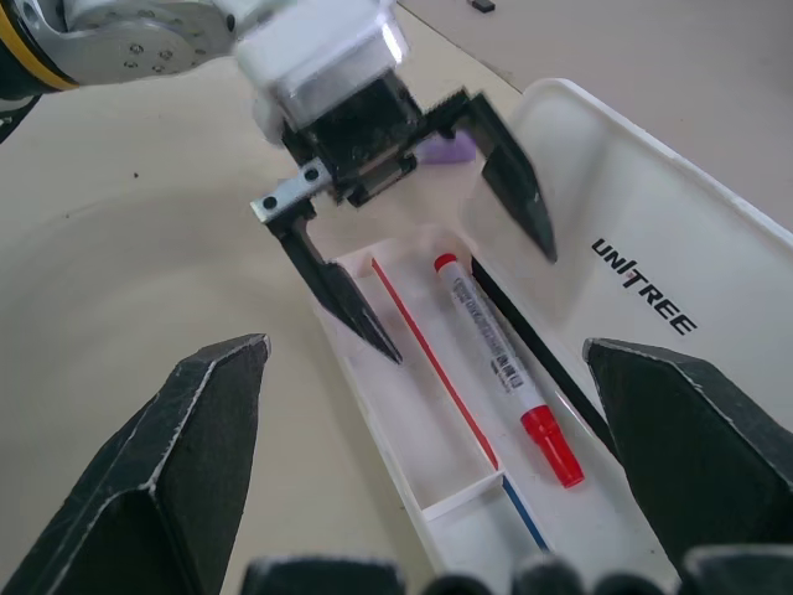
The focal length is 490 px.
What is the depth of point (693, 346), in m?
0.177
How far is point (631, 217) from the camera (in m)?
0.195
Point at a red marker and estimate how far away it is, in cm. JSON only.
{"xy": [538, 420], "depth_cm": 20.4}
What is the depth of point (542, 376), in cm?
21.8
